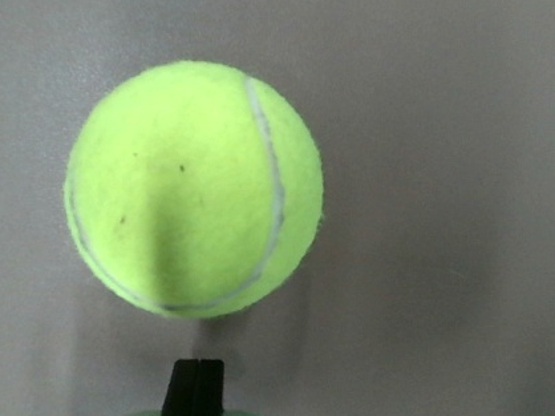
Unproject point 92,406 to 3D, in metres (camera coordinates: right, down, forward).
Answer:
(-0.061, 0.065, 0.165)

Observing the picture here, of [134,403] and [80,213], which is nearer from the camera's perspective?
[80,213]

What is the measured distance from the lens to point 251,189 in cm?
10.9

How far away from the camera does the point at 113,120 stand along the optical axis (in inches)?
4.30

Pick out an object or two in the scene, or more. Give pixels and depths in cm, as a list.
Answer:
- yellow-green tennis ball [194,185]: 10.5 cm

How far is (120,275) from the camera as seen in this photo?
11.2 cm

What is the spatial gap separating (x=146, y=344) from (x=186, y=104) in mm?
90

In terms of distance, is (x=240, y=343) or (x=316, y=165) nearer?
(x=316, y=165)

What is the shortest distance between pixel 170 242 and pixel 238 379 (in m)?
0.080

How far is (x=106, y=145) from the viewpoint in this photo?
0.107 metres

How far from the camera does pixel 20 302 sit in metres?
0.160

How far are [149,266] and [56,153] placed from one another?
0.232 ft

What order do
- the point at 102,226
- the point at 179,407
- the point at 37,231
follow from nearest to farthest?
the point at 102,226 < the point at 179,407 < the point at 37,231

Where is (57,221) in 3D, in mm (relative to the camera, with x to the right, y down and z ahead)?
(-70, 4, 159)

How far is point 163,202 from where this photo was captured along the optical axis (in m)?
0.104

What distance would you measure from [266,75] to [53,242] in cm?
8.6

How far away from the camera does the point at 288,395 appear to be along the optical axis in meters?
0.171

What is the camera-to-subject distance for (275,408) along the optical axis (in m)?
0.171
